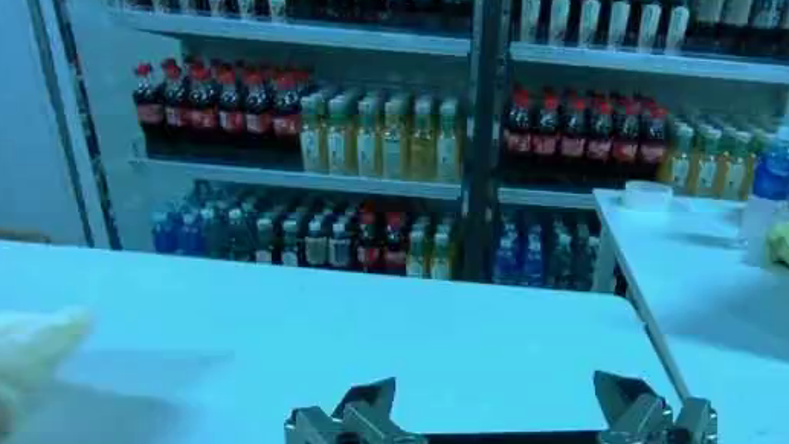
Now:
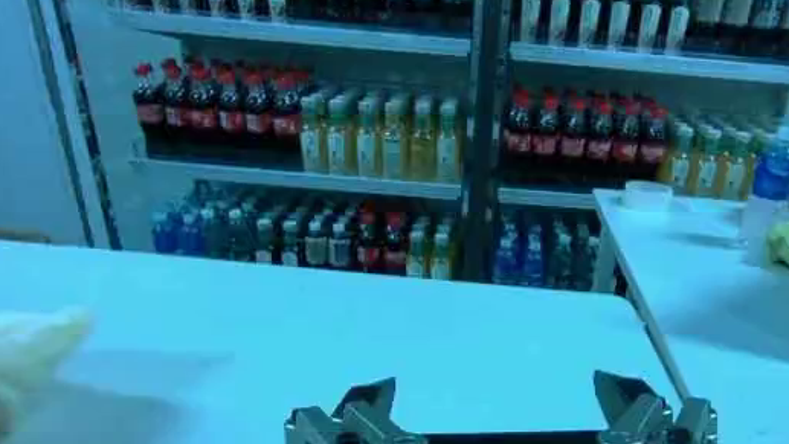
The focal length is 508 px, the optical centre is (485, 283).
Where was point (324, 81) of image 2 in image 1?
[324, 81]
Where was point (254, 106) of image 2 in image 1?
[254, 106]
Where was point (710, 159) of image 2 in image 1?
[710, 159]
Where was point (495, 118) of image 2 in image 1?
[495, 118]
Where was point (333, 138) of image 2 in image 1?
[333, 138]
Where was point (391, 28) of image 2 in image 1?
[391, 28]
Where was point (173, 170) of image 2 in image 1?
[173, 170]
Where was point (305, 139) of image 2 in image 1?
[305, 139]
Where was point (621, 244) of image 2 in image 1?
[621, 244]
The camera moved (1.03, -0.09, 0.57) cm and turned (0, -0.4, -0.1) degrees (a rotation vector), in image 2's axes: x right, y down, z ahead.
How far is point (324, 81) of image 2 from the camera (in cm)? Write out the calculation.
Same point in image 1: (324, 81)
Lens distortion: small
With the camera's turn undone = (324, 81) rotated by (0, 0.4, 0.1) degrees = (328, 81)
Shift in x = 328 - 324 = 4 px, too small to triangulate
Depth ≈ 151.8 cm
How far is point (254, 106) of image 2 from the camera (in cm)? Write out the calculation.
Same point in image 1: (254, 106)
Lens distortion: small
With the camera's turn undone = (254, 106) rotated by (0, 0.4, 0.1) degrees = (259, 106)
Shift in x = 259 - 254 = 5 px, too small to triangulate
Depth ≈ 131.3 cm
